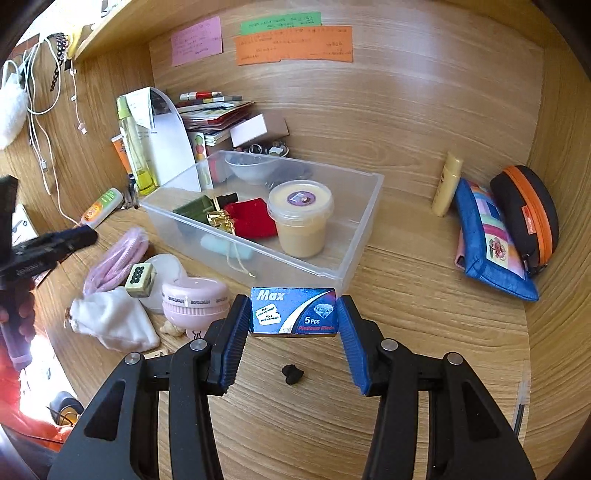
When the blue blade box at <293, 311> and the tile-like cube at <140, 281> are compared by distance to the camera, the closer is the blue blade box.
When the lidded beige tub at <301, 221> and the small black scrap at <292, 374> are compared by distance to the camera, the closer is the small black scrap.
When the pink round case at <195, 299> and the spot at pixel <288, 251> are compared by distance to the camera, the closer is the pink round case at <195, 299>.
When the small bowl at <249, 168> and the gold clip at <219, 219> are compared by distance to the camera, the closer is the gold clip.
